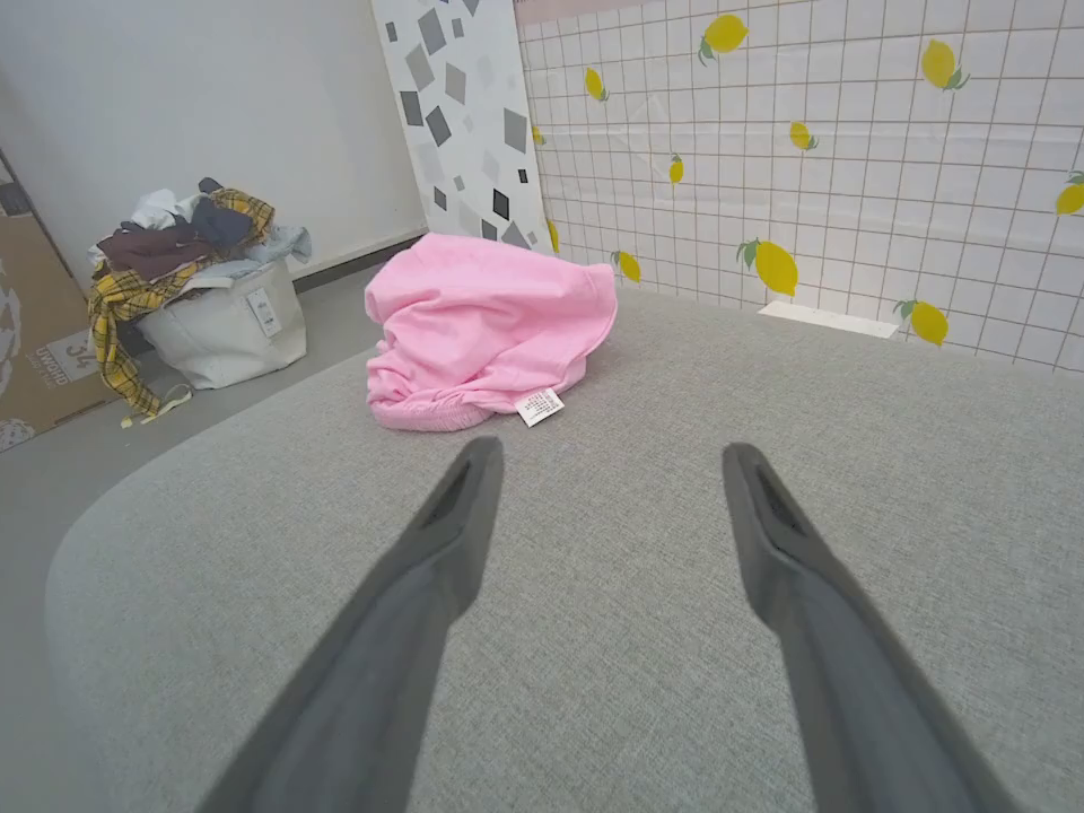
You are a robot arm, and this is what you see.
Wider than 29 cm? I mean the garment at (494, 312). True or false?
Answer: false
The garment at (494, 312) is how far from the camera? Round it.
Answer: 36 cm
